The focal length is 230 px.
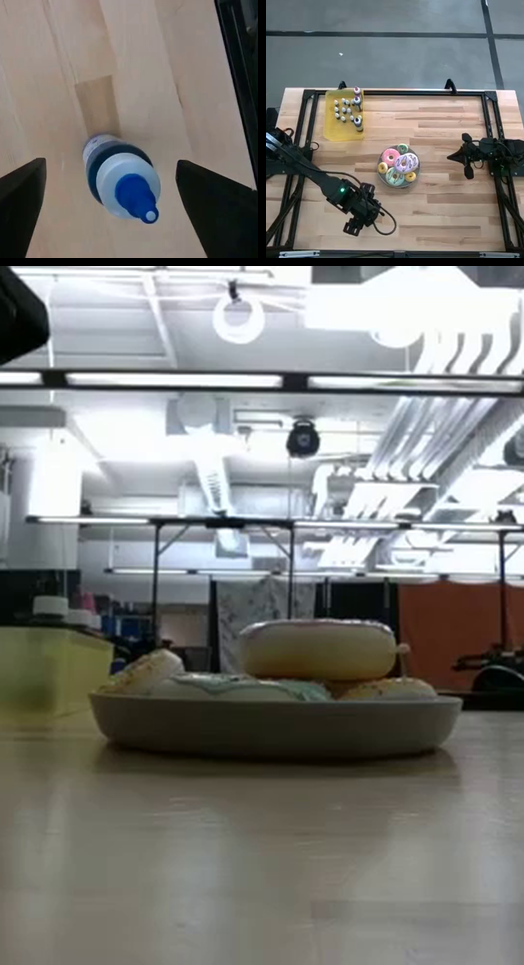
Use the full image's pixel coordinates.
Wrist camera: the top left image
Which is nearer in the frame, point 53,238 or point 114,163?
point 114,163

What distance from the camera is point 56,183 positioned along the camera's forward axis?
184 millimetres

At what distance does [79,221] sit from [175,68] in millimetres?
151

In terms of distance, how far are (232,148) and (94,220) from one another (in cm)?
13.5

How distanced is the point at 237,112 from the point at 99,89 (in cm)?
12.1

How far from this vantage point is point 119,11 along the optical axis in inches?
7.37

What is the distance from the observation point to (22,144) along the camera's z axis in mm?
176

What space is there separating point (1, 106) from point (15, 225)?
13.0 cm

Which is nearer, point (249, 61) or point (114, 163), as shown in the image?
point (114, 163)

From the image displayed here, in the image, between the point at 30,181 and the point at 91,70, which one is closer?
the point at 30,181

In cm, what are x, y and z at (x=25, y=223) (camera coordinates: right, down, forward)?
(-3.7, 3.4, 7.7)

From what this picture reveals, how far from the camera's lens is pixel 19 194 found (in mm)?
70

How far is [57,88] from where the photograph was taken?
0.589 feet

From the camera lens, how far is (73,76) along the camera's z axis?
0.596ft

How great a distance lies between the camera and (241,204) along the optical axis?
7.4cm

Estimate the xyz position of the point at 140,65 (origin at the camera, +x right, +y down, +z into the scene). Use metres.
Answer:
(0.009, -0.052, 0.194)

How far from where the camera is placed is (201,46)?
204 millimetres
